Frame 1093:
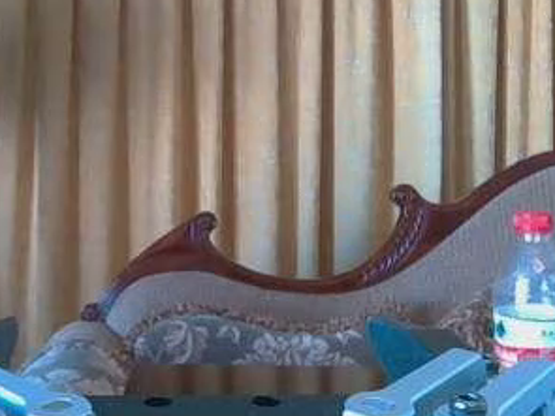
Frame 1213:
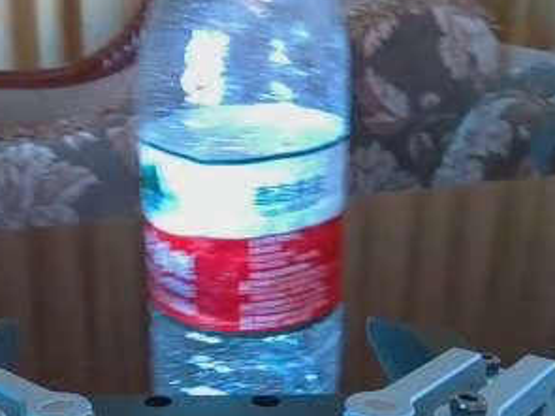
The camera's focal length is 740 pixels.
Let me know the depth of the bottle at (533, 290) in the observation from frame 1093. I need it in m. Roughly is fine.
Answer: 0.7 m.
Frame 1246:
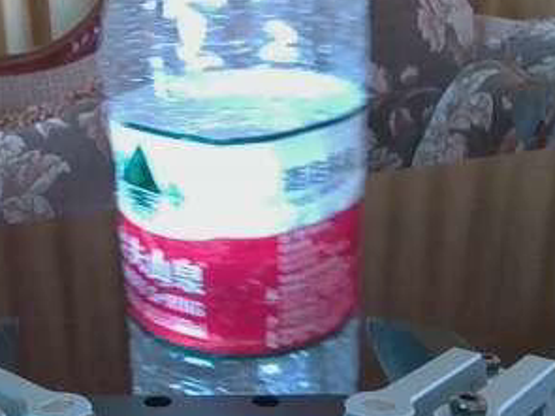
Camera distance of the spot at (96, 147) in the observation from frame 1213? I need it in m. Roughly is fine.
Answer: 1.4 m.
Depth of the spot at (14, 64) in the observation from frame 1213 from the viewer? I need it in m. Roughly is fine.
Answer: 2.0 m.
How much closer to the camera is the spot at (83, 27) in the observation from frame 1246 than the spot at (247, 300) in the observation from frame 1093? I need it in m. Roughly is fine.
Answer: 0.5 m.
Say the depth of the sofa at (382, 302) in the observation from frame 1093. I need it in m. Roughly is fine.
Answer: 2.0 m.
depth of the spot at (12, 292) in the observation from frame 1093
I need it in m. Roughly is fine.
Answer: 2.6 m.
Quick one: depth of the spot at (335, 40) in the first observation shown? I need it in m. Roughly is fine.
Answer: 2.6 m.
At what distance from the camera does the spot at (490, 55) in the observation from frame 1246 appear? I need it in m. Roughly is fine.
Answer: 1.5 m.
